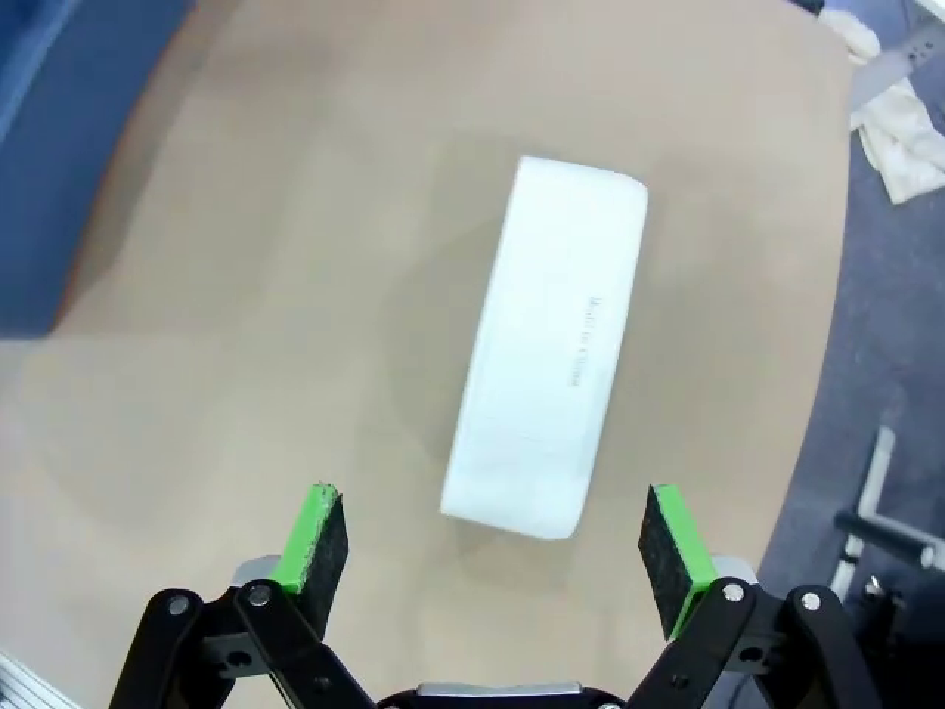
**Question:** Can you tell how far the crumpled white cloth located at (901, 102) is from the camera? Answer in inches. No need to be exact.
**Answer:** Looks like 39 inches.

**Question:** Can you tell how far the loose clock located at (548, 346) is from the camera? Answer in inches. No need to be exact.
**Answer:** Looks like 7 inches.

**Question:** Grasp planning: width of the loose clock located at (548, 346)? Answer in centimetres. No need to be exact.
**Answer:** 5 centimetres wide.

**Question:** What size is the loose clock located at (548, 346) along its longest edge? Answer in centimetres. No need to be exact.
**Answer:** It measures roughly 13 centimetres.

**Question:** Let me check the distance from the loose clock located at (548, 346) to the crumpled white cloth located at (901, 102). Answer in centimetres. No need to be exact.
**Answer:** It's about 158 centimetres.

